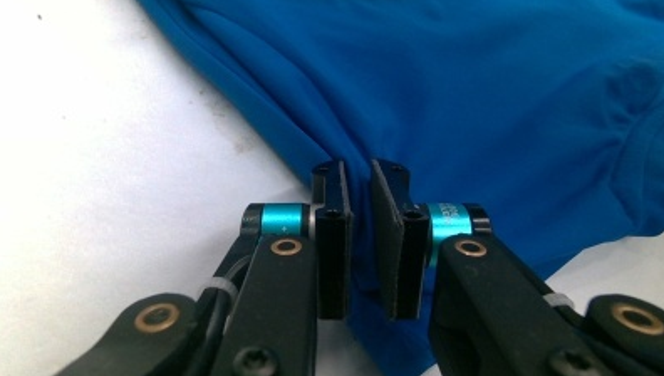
Does the spot at column 79, row 271 lie farther from the camera than the spot at column 356, row 62? Yes or no?
no

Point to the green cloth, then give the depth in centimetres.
no green cloth in view

Find the blue cloth and give the pixel.
column 473, row 88

